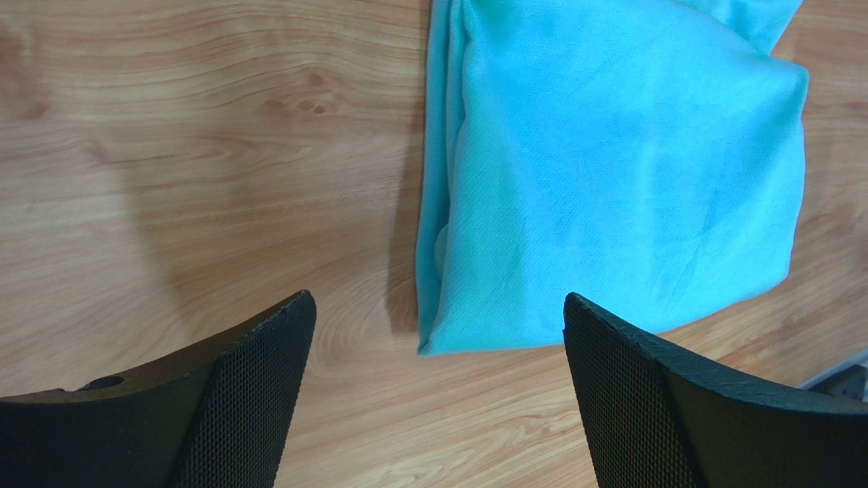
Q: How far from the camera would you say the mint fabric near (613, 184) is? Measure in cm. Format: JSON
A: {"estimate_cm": 21.5}
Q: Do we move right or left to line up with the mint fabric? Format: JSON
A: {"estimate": "right"}
